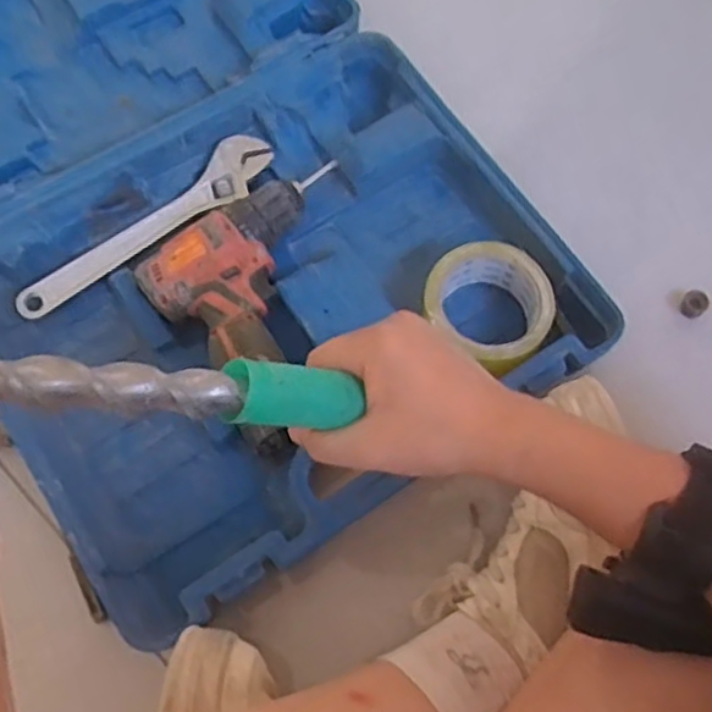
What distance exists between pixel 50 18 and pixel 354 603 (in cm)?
63.1

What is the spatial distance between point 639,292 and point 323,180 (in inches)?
11.58

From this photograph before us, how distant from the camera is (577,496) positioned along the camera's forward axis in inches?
13.52

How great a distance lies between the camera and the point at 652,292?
2.155ft

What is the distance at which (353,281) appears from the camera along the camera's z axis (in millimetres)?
626

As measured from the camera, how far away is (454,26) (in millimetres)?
807

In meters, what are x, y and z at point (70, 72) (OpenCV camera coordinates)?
(-0.272, -0.269, 0.746)

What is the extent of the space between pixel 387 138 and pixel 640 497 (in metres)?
0.419

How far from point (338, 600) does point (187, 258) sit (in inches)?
12.20

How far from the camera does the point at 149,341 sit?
624 millimetres

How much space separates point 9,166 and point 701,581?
63.9 centimetres

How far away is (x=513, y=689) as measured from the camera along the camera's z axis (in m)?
0.464

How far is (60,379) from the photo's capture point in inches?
11.71

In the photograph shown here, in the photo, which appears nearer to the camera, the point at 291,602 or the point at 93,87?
the point at 291,602

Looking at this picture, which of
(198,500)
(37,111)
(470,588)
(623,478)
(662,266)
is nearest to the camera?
(623,478)

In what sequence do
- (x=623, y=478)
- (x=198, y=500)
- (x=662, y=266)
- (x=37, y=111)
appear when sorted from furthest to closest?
(x=37, y=111)
(x=662, y=266)
(x=198, y=500)
(x=623, y=478)

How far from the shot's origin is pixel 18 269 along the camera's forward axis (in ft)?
2.071

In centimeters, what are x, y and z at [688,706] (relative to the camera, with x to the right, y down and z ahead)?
(16.3, 17.2, 36.1)

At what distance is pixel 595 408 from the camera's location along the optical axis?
1.645 feet

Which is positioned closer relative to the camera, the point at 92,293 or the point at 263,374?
the point at 263,374

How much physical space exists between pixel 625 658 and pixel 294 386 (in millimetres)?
223

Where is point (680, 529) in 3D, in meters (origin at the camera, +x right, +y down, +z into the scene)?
(0.142, 0.076, 0.325)

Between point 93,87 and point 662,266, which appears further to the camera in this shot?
point 93,87
